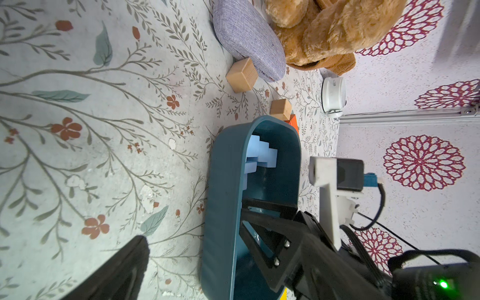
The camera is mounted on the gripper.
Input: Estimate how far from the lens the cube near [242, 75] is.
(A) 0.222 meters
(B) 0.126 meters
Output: A
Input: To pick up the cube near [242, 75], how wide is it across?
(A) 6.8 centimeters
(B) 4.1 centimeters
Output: B
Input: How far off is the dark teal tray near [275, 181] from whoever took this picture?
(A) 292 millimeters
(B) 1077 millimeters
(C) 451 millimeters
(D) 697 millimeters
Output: A
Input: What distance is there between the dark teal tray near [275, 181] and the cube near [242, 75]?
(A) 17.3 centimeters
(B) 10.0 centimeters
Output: A
